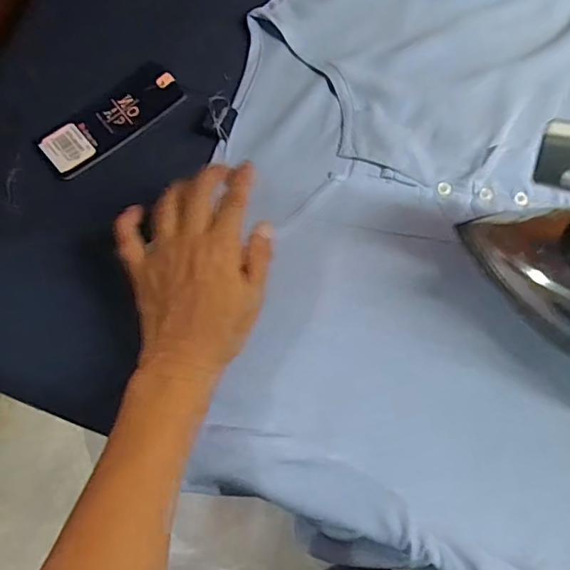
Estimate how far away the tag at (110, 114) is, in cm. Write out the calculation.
Edge pixels: (48, 164), (174, 76)
True size ≈ 12.2 cm
Size in the image = √((174 - 48)² + (164 - 76)²) = 154 px
Focal length ≈ 550 px
Distance from the camera = focal length × true size / size in the image = 550 × 12.2 / 154 = 43.6 cm
